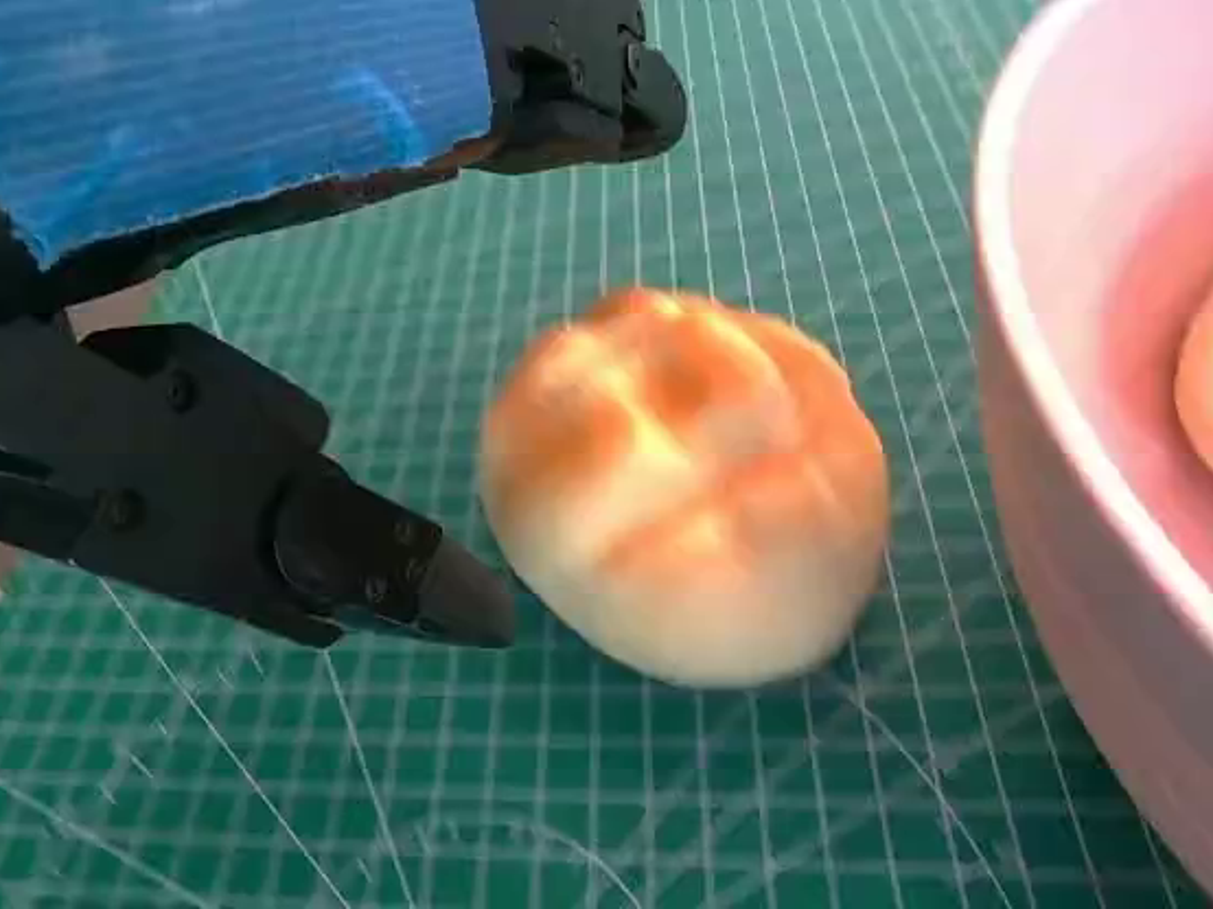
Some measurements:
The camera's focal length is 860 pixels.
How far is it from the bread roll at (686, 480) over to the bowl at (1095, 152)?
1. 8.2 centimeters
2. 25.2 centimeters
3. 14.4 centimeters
1. 8.2 centimeters
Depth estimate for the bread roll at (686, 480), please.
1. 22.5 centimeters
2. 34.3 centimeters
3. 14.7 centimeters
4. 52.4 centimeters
3. 14.7 centimeters
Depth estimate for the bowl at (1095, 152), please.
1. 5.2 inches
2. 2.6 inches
1. 5.2 inches
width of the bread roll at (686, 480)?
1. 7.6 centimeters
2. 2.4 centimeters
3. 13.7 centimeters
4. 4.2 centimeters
1. 7.6 centimeters
